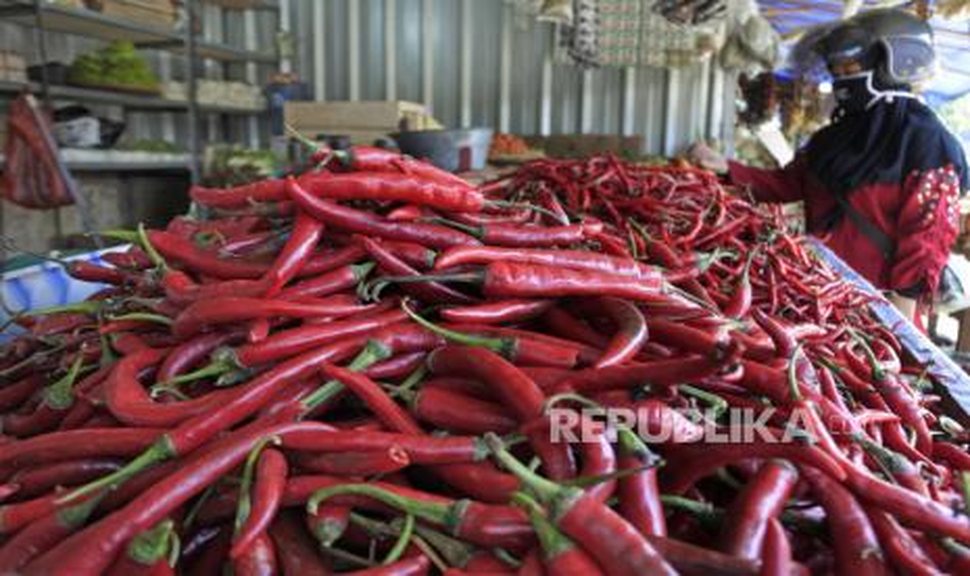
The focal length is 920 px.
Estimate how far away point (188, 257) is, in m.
0.83
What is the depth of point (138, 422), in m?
0.72
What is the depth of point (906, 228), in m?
1.44
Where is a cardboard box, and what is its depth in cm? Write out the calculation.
Location: (357, 117)
Opposite edges: (284, 117), (439, 124)
Size in the image = sqrt((439 - 284)^2 + (124 - 117)^2) = 155 px
Real size ≈ 38.0 cm
Distance from the camera = focal length * real size / size in the image = 920 * 38.0 / 155 = 225.5 cm
